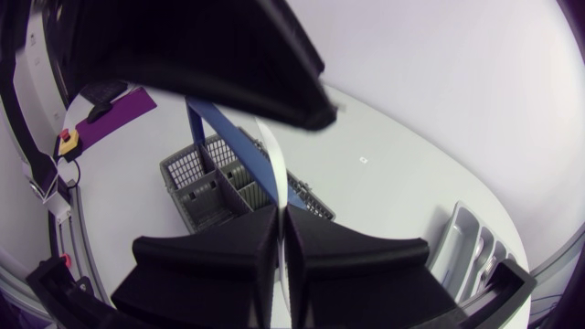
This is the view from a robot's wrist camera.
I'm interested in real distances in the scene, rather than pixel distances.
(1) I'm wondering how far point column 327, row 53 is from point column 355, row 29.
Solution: About 15.0cm
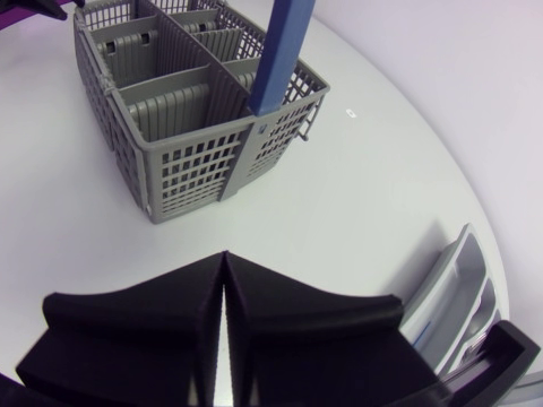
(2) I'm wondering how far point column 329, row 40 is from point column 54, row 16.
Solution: About 57.4cm
